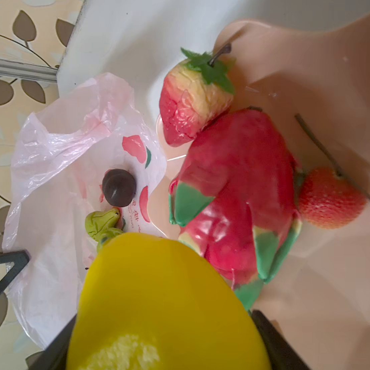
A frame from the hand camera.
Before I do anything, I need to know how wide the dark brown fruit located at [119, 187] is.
About 6.0 centimetres across.
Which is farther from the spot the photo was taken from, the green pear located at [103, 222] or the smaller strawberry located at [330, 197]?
Probably the green pear.
